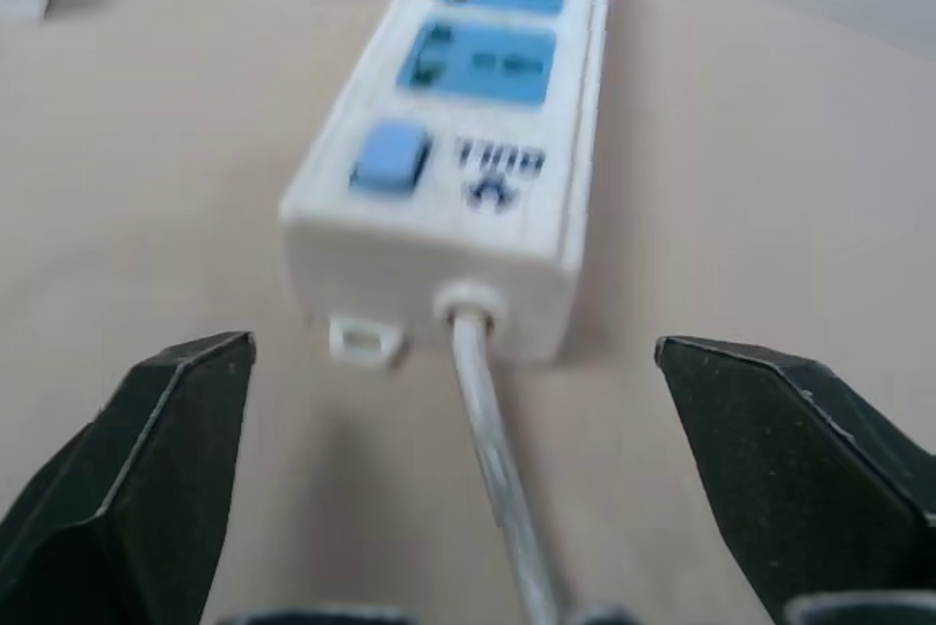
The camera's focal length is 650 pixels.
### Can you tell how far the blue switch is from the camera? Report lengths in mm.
About 124 mm.

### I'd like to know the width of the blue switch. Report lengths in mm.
Something like 12 mm.

